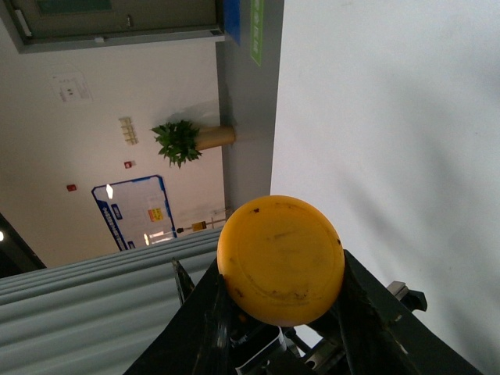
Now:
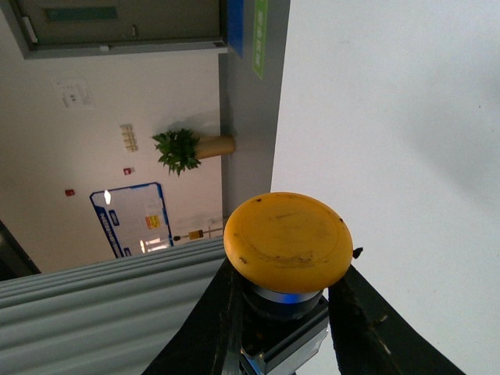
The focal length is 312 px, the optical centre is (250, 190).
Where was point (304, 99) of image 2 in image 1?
[299, 75]
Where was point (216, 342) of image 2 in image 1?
on the gripper
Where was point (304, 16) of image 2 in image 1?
out of view
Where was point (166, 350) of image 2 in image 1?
on the gripper
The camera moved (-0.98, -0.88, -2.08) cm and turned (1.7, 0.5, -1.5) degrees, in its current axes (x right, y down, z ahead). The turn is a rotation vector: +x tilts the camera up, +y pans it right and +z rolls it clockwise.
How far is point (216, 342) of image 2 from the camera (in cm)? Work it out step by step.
In image 1: it moves with the camera, so can't triangulate
Depth by eye ≈ 6.3 cm
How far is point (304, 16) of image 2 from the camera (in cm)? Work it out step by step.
In image 1: out of view, so can't triangulate
Depth by eye ≈ 34.8 cm
